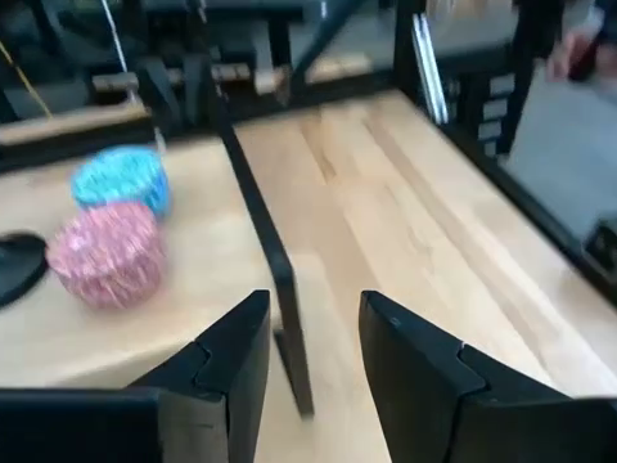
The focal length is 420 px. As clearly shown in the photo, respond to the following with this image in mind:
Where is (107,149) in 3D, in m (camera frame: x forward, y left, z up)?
(0.650, 0.327, 0.132)

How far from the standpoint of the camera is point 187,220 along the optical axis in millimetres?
298

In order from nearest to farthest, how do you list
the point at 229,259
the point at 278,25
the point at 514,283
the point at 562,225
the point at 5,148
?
the point at 229,259, the point at 514,283, the point at 562,225, the point at 5,148, the point at 278,25

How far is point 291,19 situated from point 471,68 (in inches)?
21.00

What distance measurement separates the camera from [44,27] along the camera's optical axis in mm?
2788

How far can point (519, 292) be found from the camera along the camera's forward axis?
0.42 m

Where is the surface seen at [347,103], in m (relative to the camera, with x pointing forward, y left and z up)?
(0.733, -0.066, 0.222)

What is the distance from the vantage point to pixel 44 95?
103.79 inches

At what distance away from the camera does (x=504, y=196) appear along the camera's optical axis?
53.3cm

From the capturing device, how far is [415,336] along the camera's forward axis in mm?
80

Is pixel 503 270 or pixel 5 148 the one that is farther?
pixel 5 148

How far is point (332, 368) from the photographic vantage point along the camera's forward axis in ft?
1.22

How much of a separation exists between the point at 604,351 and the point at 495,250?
0.439 feet

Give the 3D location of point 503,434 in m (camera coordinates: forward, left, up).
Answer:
(0.052, -0.023, -0.024)

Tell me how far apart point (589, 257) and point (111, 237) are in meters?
0.44

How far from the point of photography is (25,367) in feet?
0.70

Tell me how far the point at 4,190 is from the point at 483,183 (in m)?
0.69

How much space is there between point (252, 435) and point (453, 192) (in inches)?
20.00

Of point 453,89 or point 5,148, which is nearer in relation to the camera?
point 5,148

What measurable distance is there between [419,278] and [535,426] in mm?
407

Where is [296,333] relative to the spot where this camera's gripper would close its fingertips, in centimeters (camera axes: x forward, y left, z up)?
(13.2, 0.9, -3.9)

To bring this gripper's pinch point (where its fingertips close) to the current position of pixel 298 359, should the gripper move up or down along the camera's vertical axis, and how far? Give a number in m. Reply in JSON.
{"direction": "down", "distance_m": 0.060}

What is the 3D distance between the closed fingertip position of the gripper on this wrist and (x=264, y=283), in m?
0.14

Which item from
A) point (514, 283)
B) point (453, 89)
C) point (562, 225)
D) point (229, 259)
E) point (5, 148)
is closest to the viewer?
point (229, 259)

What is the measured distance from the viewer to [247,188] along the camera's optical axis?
0.874 feet

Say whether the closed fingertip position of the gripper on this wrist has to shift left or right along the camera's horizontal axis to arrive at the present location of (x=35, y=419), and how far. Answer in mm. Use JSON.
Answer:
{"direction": "left", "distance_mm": 24}

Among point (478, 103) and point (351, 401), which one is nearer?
point (351, 401)
